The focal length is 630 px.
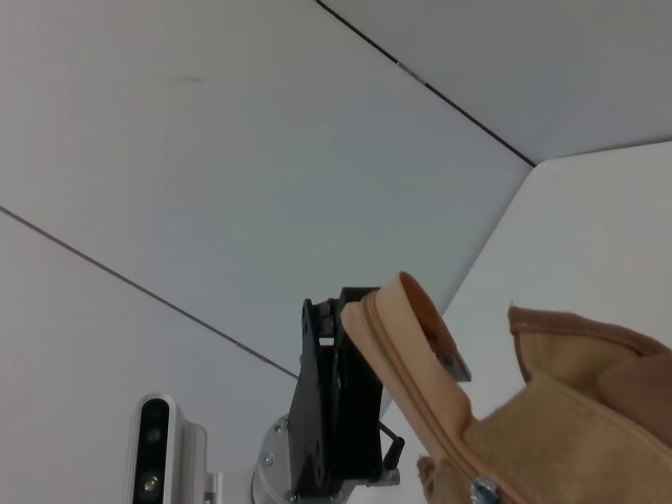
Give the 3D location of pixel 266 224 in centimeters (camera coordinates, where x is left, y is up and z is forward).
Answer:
(9.5, 3.6, 78.1)

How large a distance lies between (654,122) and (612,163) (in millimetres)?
72

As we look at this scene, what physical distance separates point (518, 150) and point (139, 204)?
0.49 m

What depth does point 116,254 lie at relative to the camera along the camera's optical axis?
73.8 centimetres

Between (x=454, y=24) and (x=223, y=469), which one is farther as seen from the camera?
(x=223, y=469)

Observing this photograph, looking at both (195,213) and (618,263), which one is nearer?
(618,263)

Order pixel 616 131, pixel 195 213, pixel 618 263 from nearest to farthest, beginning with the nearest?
pixel 618 263 < pixel 616 131 < pixel 195 213

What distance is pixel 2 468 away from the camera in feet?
2.35

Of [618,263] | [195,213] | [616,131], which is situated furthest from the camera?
[195,213]

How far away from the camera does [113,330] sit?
2.428 feet

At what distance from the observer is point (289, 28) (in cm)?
77.6

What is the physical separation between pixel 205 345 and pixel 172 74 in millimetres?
323

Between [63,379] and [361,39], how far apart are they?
1.770ft

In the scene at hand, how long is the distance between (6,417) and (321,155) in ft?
1.54

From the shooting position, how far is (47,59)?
0.71 metres

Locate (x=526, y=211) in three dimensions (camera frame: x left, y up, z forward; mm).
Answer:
(-228, 52, 792)

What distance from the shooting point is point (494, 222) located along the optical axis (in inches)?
33.53

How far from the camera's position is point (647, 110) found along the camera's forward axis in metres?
0.61

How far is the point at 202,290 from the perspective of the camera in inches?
30.10

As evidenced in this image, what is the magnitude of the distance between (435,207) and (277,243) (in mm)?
214

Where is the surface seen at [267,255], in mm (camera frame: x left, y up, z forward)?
(94, -3, 783)

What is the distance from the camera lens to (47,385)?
0.72 meters
